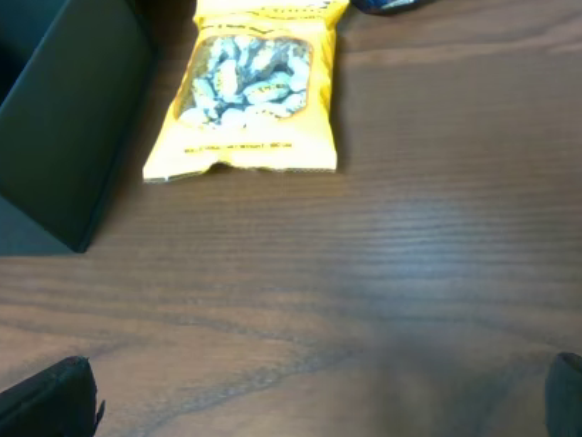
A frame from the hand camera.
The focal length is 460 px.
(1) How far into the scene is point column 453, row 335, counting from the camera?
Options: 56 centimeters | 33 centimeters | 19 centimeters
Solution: 19 centimeters
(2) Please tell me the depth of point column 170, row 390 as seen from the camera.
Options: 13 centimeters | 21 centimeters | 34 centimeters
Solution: 21 centimeters
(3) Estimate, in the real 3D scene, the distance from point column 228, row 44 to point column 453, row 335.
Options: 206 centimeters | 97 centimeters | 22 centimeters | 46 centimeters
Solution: 22 centimeters
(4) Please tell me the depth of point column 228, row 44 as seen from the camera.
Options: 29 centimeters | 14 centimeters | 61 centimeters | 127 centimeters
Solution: 29 centimeters
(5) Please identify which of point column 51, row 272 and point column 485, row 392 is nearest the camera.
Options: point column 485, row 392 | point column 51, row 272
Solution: point column 485, row 392
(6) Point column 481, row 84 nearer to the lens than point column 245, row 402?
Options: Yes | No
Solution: No
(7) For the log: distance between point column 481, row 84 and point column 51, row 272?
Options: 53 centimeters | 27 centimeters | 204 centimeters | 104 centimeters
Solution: 27 centimeters
